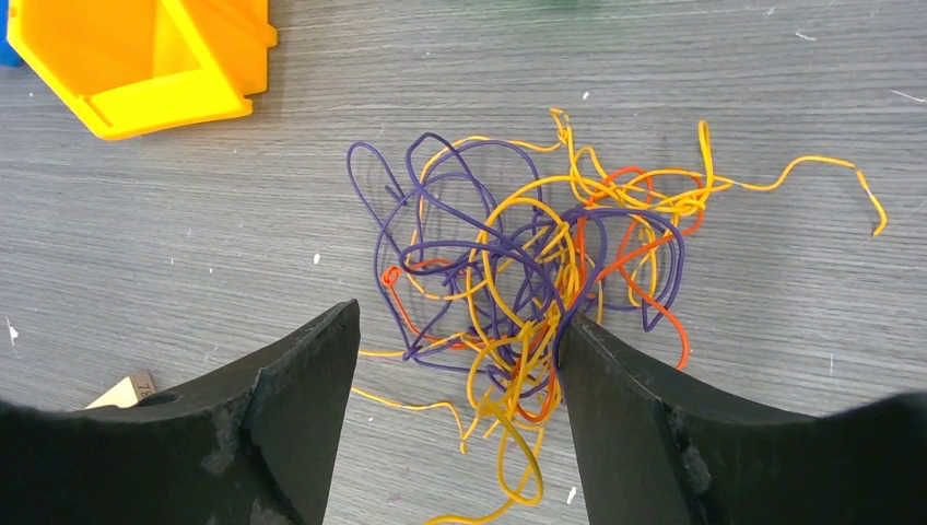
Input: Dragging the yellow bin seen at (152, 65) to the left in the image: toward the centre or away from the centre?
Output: Away from the centre
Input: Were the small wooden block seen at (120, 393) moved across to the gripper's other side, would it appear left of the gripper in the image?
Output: No
